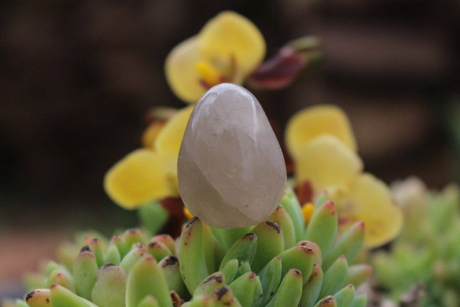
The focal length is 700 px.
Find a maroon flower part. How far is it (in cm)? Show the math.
Position in the image: (277, 70)
Edges: (250, 85), (302, 57)
Size in pixels = √((302 − 250)² + (85 − 57)²) = 59 px
Actual size ≈ 1.2 cm
Distance from the camera = focal length × actual size / size in pixels = 700 × 1.2 / 59 = 14.2 cm
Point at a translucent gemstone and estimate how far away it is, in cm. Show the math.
Position in the image: (231, 160)
Edges: (224, 84), (235, 226)
Size in pixels = √((235 − 224)² + (226 − 84)²) = 142 px
Actual size ≈ 2.1 cm
Distance from the camera = focal length × actual size / size in pixels = 700 × 2.1 / 142 = 10.4 cm
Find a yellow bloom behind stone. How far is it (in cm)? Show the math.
Position in the image: (341, 172)
Edges: (298, 113), (389, 240)
Size in pixels = √((389 − 298)² + (240 − 113)²) = 156 px
Actual size ≈ 3.2 cm
Distance from the camera = focal length × actual size / size in pixels = 700 × 3.2 / 156 = 14.4 cm
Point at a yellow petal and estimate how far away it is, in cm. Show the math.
Position in the image: (369, 209)
Edges: (349, 186), (395, 236)
Size in pixels = √((395 − 349)² + (236 − 186)²) = 68 px
Actual size ≈ 1.4 cm
Distance from the camera = focal length × actual size / size in pixels = 700 × 1.4 / 68 = 14.4 cm
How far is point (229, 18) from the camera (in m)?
0.14
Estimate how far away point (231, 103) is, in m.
0.10
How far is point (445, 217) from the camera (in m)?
0.18
